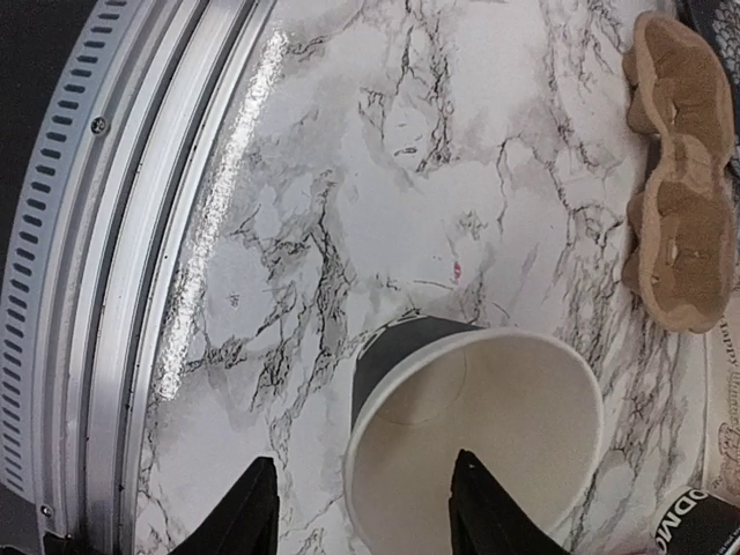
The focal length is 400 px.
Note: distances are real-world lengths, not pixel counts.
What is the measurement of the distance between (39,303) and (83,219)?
0.063 meters

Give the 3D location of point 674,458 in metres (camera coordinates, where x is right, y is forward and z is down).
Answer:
(0.274, 0.247, 0.160)

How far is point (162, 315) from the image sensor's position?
200 mm

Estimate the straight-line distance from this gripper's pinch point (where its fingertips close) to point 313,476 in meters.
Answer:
0.140

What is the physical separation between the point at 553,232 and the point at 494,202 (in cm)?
4.3

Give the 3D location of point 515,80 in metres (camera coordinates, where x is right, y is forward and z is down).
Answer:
(0.094, 0.210, -0.118)

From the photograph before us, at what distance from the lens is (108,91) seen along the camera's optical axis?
18.9 cm

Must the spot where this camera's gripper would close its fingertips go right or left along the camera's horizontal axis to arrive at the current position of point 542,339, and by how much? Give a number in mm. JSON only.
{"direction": "right", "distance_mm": 52}

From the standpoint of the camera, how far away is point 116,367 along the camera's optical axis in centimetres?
20.1

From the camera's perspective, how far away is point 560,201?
21.8 centimetres

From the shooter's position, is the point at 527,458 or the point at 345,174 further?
the point at 345,174

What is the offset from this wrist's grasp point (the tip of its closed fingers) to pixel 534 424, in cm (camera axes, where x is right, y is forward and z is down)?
(6.7, 4.5, 0.7)

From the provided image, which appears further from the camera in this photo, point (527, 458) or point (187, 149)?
point (187, 149)

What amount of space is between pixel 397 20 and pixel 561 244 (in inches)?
6.53

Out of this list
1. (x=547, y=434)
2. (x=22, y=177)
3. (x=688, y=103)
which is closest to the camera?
(x=547, y=434)

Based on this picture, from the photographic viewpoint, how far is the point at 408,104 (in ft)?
0.673

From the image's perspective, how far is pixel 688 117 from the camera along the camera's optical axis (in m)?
0.210

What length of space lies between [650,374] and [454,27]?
0.274 meters

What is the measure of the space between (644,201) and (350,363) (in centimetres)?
18.8

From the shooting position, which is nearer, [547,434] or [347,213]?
[547,434]

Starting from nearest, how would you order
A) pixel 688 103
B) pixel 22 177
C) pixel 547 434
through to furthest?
1. pixel 547 434
2. pixel 22 177
3. pixel 688 103

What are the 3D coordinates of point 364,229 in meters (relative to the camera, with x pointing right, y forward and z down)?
(0.002, 0.207, -0.024)

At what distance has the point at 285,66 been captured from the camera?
19.7 centimetres

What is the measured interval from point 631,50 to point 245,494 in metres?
0.341

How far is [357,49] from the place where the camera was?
0.657 ft

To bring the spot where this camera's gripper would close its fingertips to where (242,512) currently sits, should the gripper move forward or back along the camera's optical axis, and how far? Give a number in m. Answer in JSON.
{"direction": "back", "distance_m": 0.027}

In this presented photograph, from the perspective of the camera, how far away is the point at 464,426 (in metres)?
0.188
